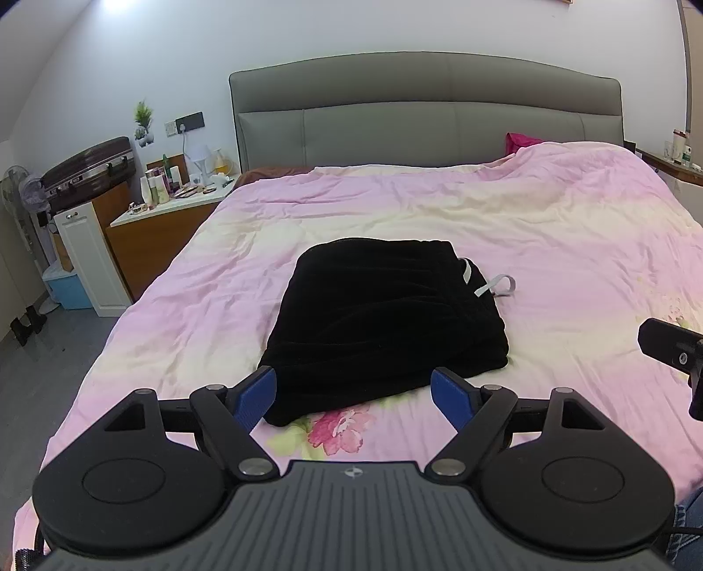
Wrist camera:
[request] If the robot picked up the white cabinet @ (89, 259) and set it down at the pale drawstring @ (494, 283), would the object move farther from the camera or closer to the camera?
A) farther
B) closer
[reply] B)
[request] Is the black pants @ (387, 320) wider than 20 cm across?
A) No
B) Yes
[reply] B)
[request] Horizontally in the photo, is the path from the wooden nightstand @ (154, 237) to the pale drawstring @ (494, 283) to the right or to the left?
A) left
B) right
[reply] B)
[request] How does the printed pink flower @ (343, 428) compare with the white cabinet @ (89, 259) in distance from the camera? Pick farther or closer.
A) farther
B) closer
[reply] B)
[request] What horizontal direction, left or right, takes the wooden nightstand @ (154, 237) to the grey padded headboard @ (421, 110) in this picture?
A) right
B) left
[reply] A)
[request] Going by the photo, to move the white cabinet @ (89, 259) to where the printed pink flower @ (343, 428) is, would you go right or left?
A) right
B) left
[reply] A)
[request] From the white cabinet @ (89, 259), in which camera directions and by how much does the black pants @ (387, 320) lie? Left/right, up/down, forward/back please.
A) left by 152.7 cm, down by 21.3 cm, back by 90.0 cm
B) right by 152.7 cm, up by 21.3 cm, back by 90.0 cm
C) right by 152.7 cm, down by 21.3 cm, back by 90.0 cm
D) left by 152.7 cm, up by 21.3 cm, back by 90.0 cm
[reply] C)
